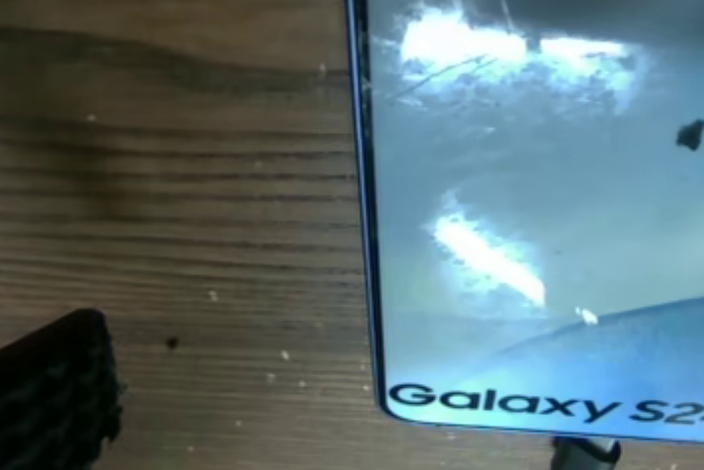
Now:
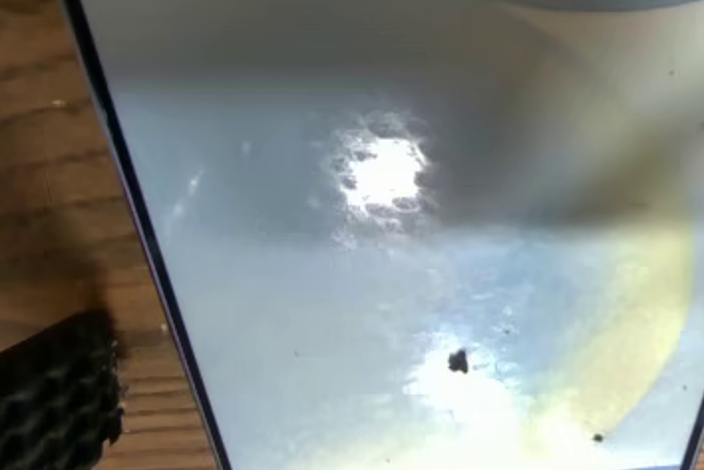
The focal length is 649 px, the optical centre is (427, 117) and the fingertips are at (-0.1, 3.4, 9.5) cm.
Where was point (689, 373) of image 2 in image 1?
out of view
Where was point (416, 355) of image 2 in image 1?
[646, 120]
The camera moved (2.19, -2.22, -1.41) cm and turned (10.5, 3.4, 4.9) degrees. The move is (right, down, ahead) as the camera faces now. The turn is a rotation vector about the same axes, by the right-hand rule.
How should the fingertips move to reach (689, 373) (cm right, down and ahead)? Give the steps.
Same point in image 1: out of view, so can't triangulate
Estimated depth ≈ 9.2 cm
Right of the camera = (x - centre x) * depth / focal length = (689 - 427) * 9.2 / 649 = 3.7 cm
Down from the camera = (y - centre y) * depth / focal length = (373 - 117) * 9.2 / 649 = 3.6 cm
From the fingertips = (right, down, depth) - fingertips = (3.7, 3.6, 9.2) - (-0.1, 3.4, 9.5) = (3.8, 0.2, -0.3) cm
Between the fingers? maybe
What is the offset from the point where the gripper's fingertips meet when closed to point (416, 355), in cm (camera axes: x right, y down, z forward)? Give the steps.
Same point in image 1: (646, 120)
Lens distortion: small
With the camera's turn undone = (646, 120) rotated by (-10.5, -3.4, -4.9) degrees = (611, 222)
Disparity in x = 611 - 416 = 195 px
Pixels from centre = 611 - 427 = 184 px
Depth = (focal length * move right - pixels from centre * move ahead) / disparity = (649 * 2.19 - 184 * (-1.41)) / 195 = (1421.31 - (-259.44)) / 195 = 1680.75 / 195 = 8.6 cm
Right of the camera = (x - centre x) * depth / focal length = (416 - 427) * 8.6 / 649 = -0.1 cm
Down from the camera = (y - centre y) * depth / focal length = (355 - 117) * 8.6 / 649 = 3.2 cm
From the fingertips = (right, down, depth) - fingertips = (-0.1, 3.2, 8.6) - (-0.1, 3.4, 9.5) = (0.0, -0.2, -0.9) cm
Between the fingers? yes
